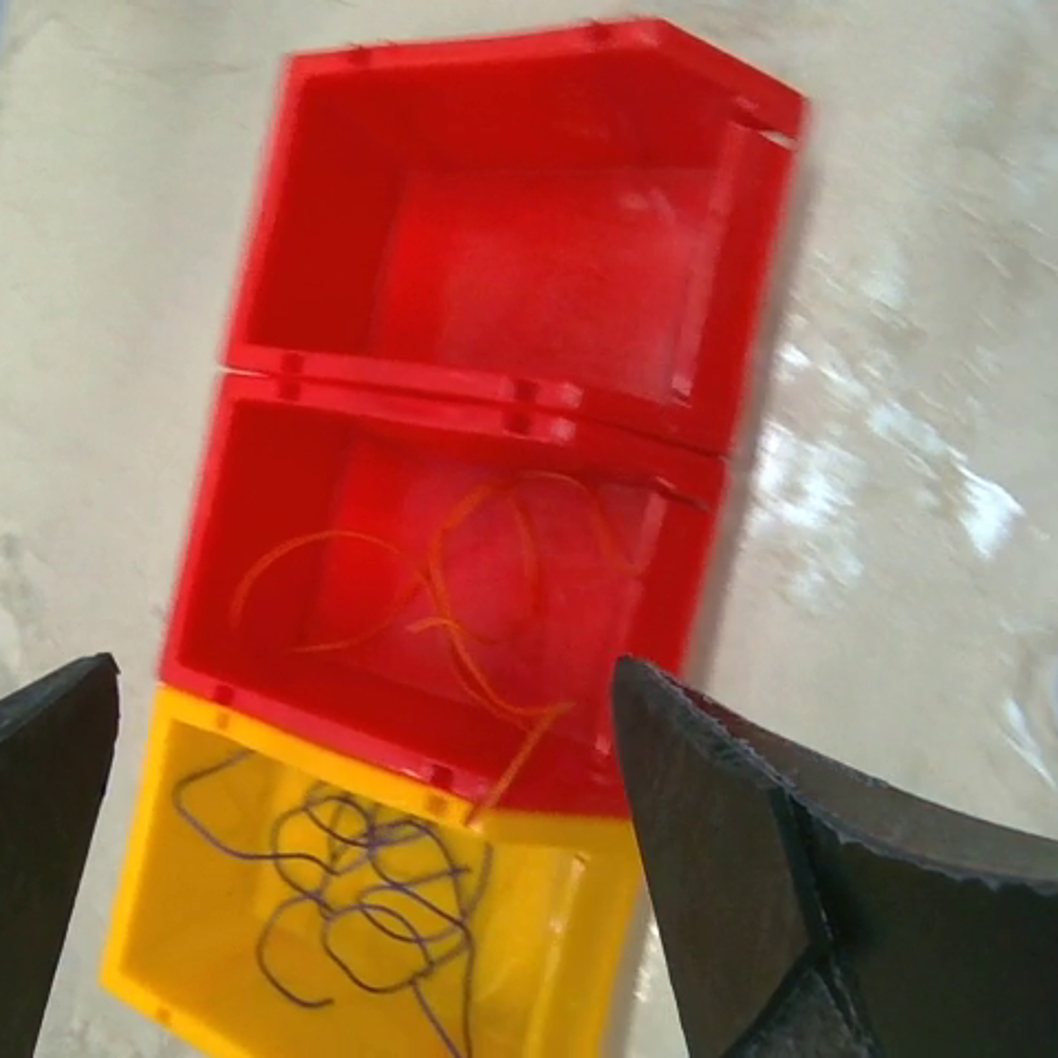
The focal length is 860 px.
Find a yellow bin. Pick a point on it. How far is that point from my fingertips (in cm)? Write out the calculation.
Where the fingertips would meet: pixel (361, 678), depth ~ 14.8 cm
Yellow bin: pixel (446, 937), depth ~ 34.0 cm
Forward = object depth - fingertip depth = 34.0 - 14.8 = 19.2 cm
Right of the fingertips ~ 2.3 cm
Down from the fingertips ~ 13.5 cm
Straight-line distance = sqrt(forward**2 + right**2 + down**2) = sqrt(19.2**2 + 2.3**2 + 13.5**2) = 23.6 cm
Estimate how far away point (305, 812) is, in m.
0.375
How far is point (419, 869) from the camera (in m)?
0.349
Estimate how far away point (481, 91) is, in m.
0.297
